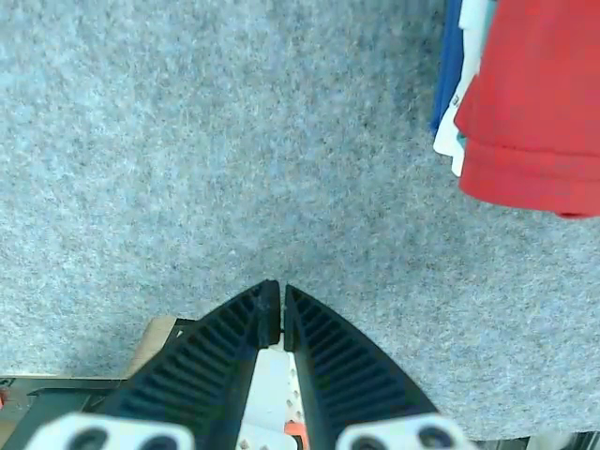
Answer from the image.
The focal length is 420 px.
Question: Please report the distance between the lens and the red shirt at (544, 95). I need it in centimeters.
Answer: 10.4 centimeters

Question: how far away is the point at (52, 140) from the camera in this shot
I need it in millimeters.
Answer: 193 millimeters

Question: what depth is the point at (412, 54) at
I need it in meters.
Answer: 0.169 meters

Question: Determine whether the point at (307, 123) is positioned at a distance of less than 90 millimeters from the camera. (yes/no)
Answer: no

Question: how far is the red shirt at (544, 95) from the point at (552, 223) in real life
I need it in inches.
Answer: 4.7 inches

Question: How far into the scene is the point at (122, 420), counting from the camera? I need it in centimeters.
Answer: 7.6 centimeters

